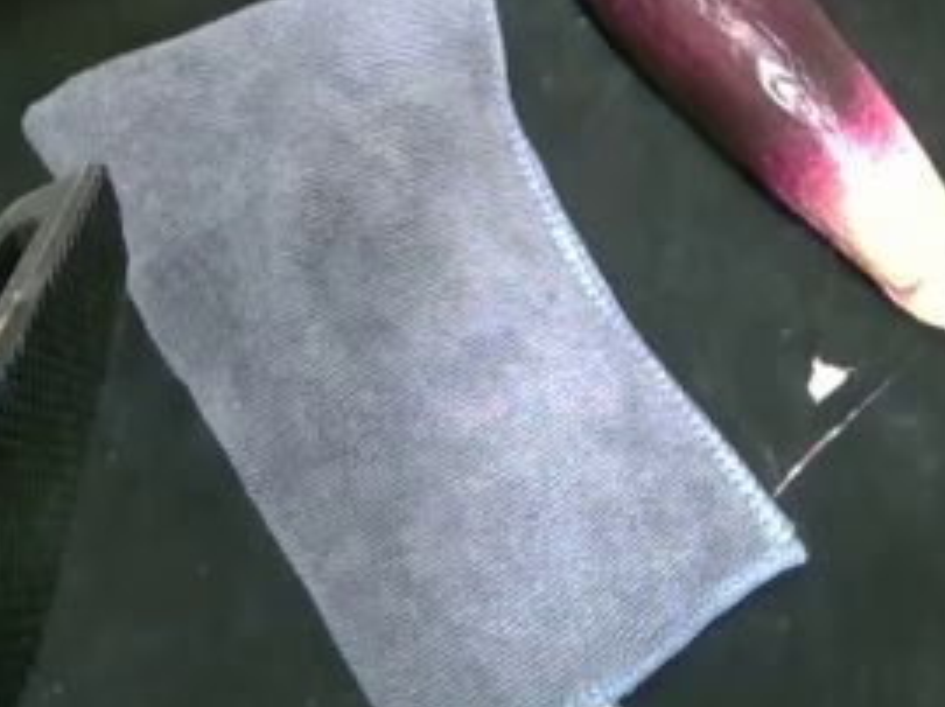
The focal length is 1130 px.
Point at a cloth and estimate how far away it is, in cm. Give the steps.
Pixel: (400, 407)
Edge pixels: (230, 15), (636, 686)
Span in pixels = sqrt((636 - 230)^2 + (686 - 15)^2) = 784 px
Real span: about 16.7 cm
Depth = focal length * real span / span in pixels = 1130 * 16.7 / 784 = 24.1 cm
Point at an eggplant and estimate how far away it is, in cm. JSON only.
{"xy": [768, 92], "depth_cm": 28.8}
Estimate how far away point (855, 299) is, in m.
0.31
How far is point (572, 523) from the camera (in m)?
0.24
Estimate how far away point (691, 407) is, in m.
0.27
